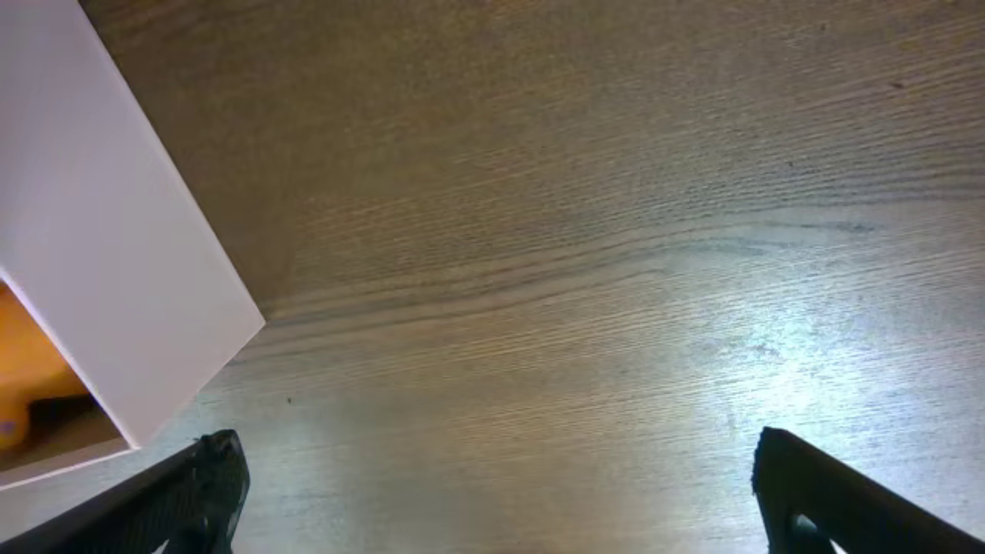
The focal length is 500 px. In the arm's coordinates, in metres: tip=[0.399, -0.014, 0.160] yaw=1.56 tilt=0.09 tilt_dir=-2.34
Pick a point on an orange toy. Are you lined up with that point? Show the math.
Orange toy: pixel (36, 362)
Where the gripper would land: (510, 223)
Error right in the image ≈ -0.221 m
Error up in the image ≈ -0.057 m
Image right, in the arm's axes = (cos(yaw), sin(yaw)) = (cos(1.56), sin(1.56)) = (0.011, 1.000)
Image up, in the arm's axes = (-sin(yaw), cos(yaw)) = (-1.000, 0.011)
Move = error right * image right + error up * image up = -0.221 * (0.011, 1.000) + (-0.057) * (-1.000, 0.011) = (0.055, -0.222) m
Target = tip + move = (0.399, -0.014) + (0.055, -0.222) = (0.454, -0.236) m
Distance to move = sqrt(0.055^2 + (-0.222)^2) = 0.229 m
Lined up (within 0.02 m)? 0.229 >= 0.02, so no
